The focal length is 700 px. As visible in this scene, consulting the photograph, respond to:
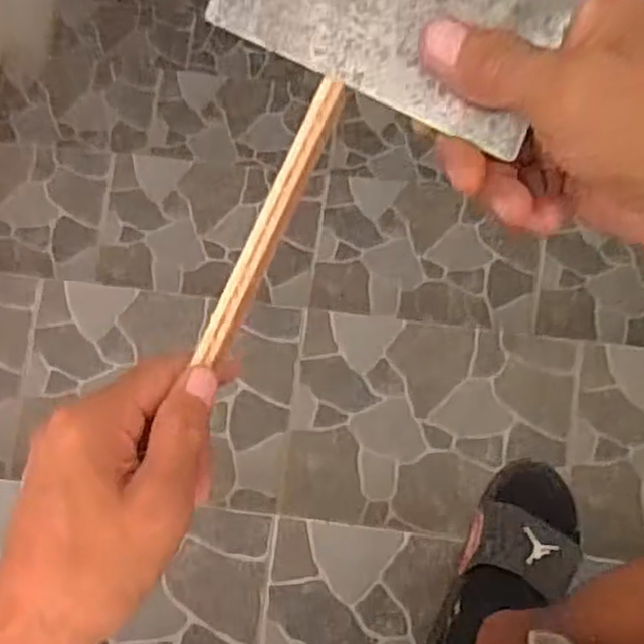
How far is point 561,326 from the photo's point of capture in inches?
49.15

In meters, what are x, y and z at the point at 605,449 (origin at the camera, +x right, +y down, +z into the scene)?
(0.380, 0.189, 0.994)

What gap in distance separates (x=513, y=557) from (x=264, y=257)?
492mm

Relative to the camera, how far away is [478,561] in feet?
2.195

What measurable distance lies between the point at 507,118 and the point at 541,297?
1001 millimetres

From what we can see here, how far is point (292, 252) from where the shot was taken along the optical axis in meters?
1.276

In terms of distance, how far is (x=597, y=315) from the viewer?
1236 millimetres

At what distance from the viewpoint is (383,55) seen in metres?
0.314

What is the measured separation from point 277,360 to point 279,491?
0.613 feet

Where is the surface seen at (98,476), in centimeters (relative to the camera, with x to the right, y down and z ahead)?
(-8.0, 5.7, 23.7)

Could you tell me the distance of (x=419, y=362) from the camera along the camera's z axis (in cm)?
101.7

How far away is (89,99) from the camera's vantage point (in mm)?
1581

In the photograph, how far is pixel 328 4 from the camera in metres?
0.317

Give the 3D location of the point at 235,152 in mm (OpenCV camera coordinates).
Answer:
(-193, -323, 1567)

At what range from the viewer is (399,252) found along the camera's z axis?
4.206ft
